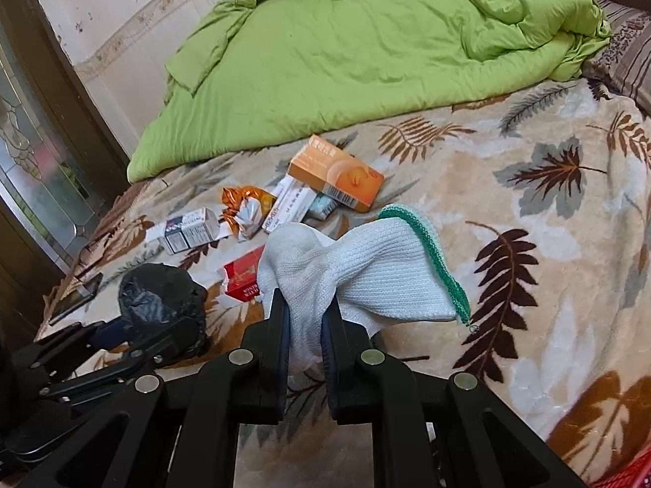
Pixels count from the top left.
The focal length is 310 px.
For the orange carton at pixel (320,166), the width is 5.5 centimetres.
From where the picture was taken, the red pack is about 30.2 centimetres away.
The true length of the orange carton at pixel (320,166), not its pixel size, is 10.0 centimetres.
